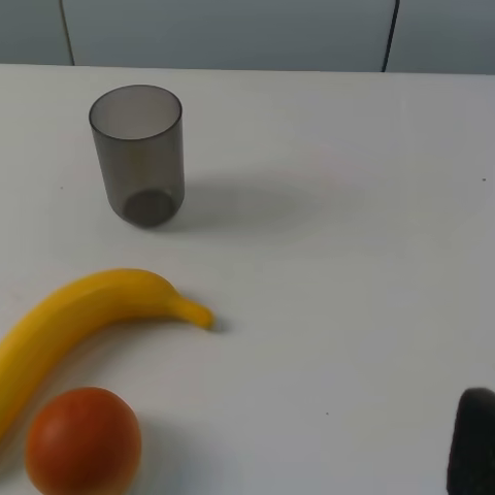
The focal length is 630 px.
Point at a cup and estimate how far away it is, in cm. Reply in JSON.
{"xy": [134, 119], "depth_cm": 47.8}
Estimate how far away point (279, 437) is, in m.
0.385
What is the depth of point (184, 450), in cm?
38.1
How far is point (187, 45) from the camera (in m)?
0.718
